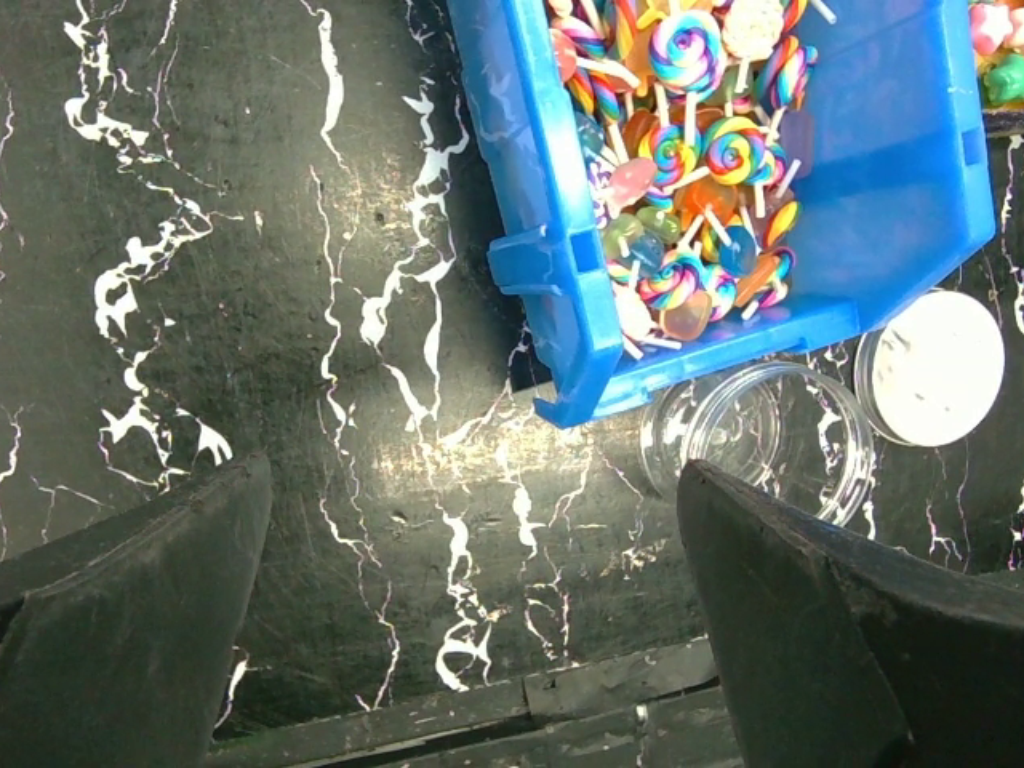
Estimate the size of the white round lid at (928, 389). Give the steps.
Real size ≈ 8.1 cm
Edge pixels: (911, 442), (961, 293)
Apparent size = sqrt((961 - 911)^2 + (442 - 293)^2) = 157 px
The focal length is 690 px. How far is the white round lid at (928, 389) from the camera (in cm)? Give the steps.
Depth = focal length * real size / apparent size = 690 * 8.1 / 157 = 35.6 cm
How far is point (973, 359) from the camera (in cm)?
36.2
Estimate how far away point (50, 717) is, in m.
0.074
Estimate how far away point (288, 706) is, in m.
0.322
